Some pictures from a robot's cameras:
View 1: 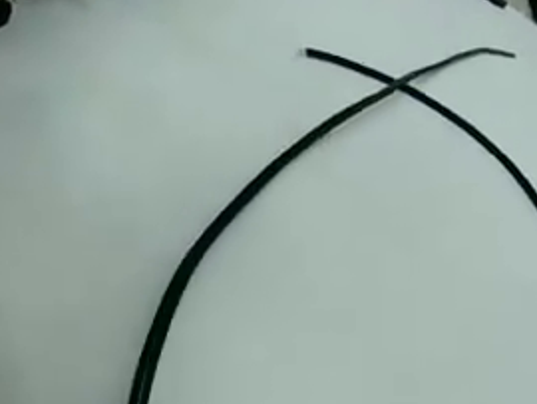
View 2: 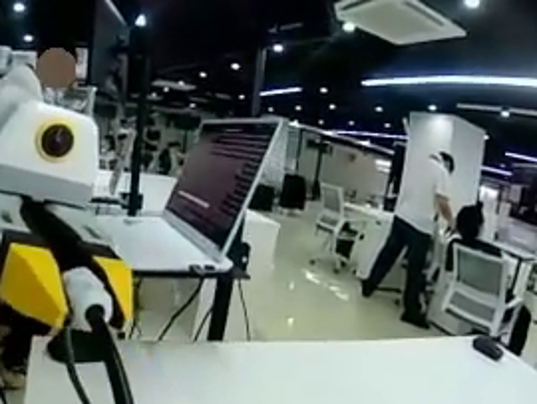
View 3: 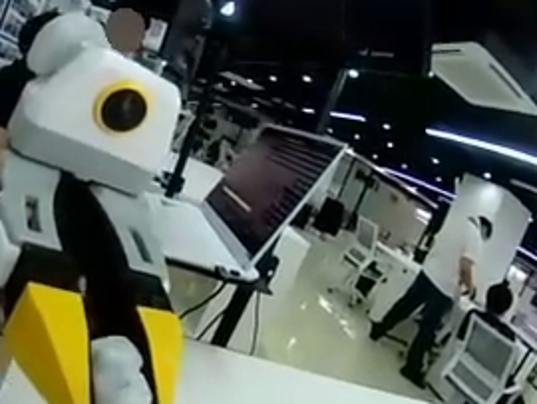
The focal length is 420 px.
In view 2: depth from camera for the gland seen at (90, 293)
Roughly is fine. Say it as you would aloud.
Six inches
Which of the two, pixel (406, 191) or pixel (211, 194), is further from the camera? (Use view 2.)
Pixel (406, 191)
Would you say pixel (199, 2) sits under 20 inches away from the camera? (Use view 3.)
No
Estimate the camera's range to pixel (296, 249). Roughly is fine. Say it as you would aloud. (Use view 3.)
Eighty-three inches
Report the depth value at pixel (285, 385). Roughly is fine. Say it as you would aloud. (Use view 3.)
Twenty-six inches
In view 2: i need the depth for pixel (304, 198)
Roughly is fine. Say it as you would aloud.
Two hundred forty inches
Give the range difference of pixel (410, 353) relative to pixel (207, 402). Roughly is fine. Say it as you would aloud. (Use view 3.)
One hundred sixteen inches
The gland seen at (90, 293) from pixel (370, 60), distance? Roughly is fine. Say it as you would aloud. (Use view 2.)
Two hundred nineteen inches
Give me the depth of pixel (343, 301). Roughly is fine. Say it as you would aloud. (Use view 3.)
One hundred eighty inches
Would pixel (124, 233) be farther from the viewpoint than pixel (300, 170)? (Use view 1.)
No
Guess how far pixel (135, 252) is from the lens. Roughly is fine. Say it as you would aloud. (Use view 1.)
Seven inches
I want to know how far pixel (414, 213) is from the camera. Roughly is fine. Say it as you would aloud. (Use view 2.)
One hundred thirty-nine inches
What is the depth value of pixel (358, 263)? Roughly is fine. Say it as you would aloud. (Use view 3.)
One hundred eighty-one inches
